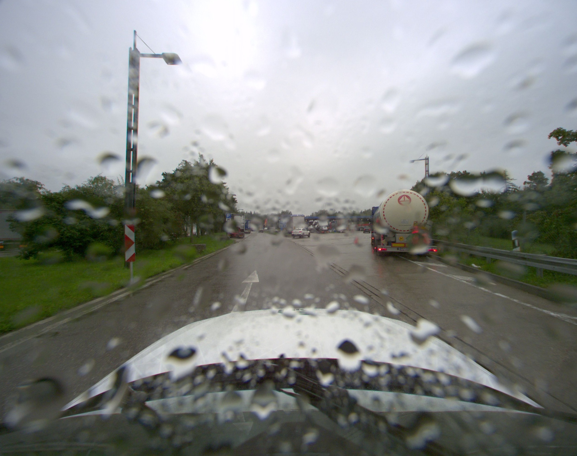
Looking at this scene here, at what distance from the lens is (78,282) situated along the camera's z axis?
20.5ft

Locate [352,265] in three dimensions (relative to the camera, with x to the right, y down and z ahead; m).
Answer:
(2.43, 1.53, 8.72)

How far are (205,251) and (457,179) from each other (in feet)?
159

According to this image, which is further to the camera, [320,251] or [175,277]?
[320,251]

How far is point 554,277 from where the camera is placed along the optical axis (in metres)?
5.34

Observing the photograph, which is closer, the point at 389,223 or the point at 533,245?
the point at 533,245

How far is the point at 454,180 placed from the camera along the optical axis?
36.7 meters

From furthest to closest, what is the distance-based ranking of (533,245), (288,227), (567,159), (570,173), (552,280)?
(288,227), (570,173), (567,159), (533,245), (552,280)

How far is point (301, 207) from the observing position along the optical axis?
45.3 m

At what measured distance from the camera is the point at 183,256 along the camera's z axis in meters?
11.7

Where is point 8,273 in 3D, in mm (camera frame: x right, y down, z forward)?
(-9793, 1584, 7431)

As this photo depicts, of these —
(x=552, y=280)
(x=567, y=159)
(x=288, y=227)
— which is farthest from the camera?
(x=288, y=227)

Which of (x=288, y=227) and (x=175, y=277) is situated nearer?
(x=175, y=277)

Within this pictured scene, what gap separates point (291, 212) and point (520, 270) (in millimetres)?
39728

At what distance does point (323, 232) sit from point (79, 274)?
53137 mm

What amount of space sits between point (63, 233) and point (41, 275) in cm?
288

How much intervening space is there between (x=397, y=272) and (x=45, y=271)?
40.8ft

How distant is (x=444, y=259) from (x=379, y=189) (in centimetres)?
398

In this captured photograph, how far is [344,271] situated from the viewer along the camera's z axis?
296 inches

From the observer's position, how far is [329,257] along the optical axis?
1127 centimetres

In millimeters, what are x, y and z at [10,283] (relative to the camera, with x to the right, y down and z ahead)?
(-8060, 1589, 6176)

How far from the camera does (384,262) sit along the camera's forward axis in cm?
988

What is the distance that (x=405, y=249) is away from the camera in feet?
31.8
